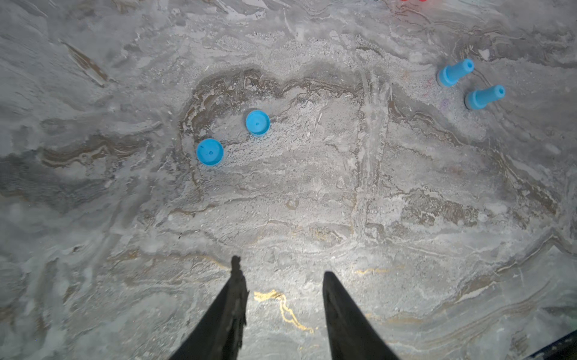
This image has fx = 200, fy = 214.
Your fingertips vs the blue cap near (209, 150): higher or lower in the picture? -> lower
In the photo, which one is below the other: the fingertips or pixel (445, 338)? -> pixel (445, 338)
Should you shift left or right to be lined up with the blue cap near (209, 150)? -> left
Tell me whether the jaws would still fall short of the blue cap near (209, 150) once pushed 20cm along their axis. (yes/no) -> no
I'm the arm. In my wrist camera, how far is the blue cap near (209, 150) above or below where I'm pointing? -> 1.1cm up
